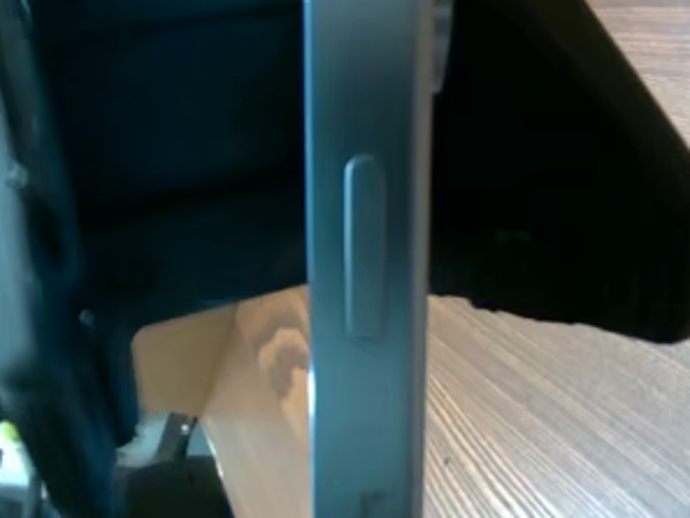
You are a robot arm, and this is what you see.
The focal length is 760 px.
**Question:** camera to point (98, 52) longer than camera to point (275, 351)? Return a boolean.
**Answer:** false

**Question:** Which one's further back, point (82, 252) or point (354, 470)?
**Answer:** It's point (82, 252).

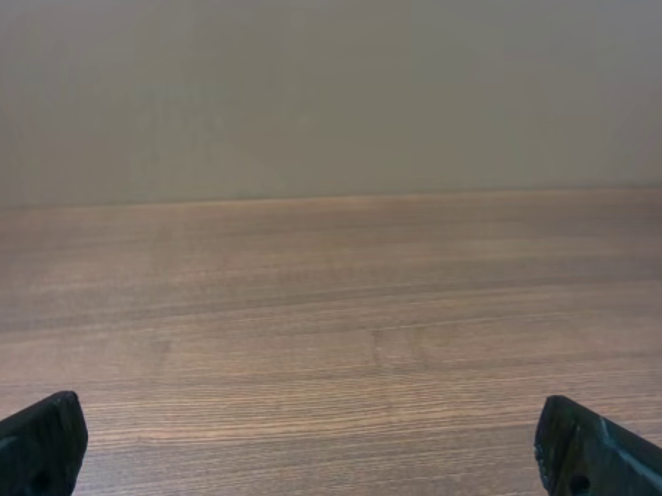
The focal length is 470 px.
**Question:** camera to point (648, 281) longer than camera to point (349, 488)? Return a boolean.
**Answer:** true

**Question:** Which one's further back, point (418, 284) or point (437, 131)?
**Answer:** It's point (437, 131).

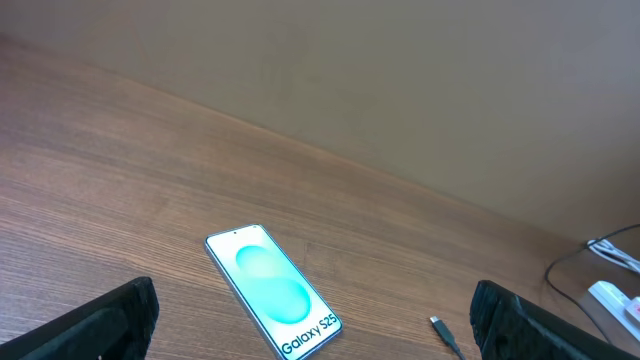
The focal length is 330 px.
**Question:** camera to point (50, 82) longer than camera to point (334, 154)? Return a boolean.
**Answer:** false

